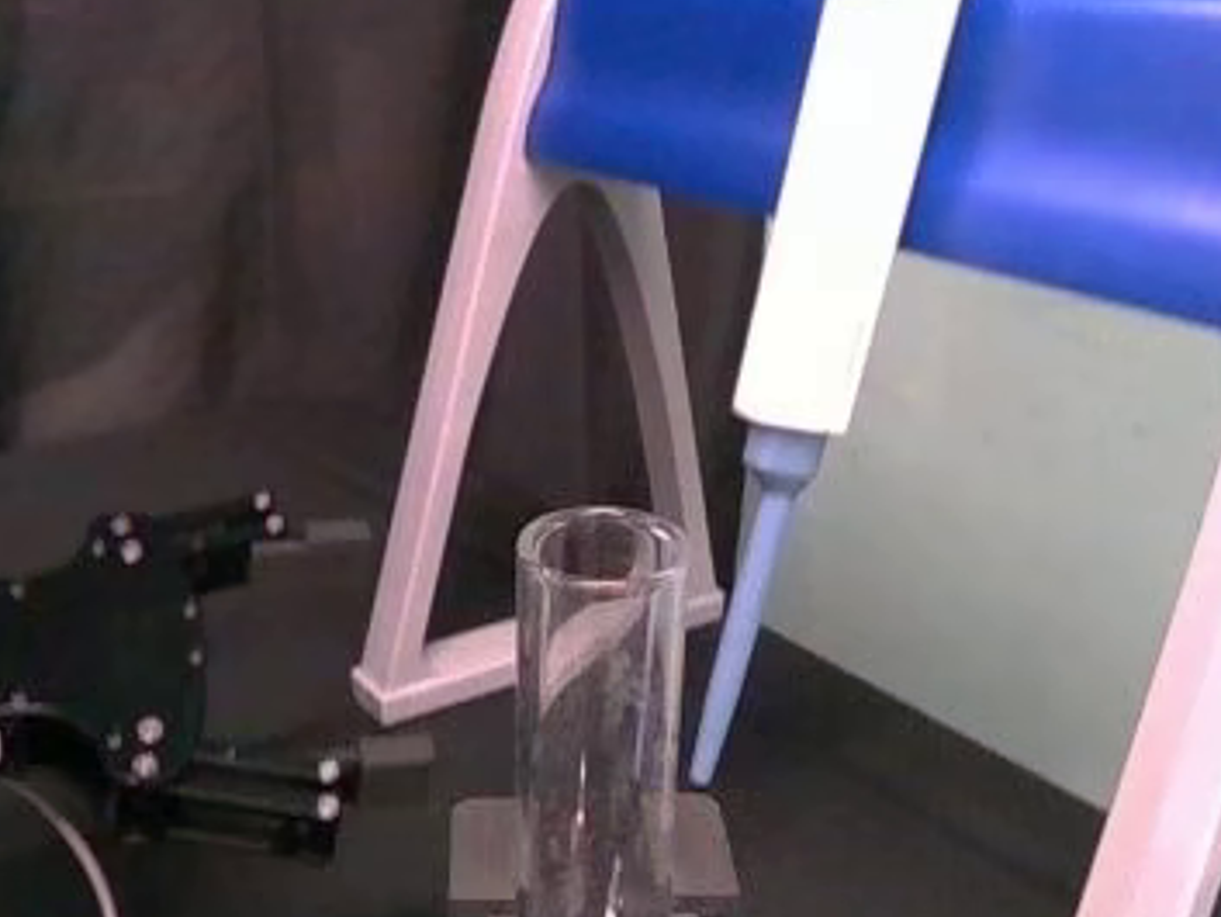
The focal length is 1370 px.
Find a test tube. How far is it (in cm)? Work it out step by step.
Position in the image: (565, 894)
Edges: (519, 811), (668, 812)
Span in pixels = √((668 - 519)² + (812 - 811)²) = 149 px
Physical span ≈ 1.5 cm
Depth = focal length · physical span / span in pixels = 1370 · 1.5 / 149 = 13.8 cm
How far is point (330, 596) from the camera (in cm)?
59.7
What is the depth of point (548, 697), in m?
0.14
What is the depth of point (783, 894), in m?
0.43
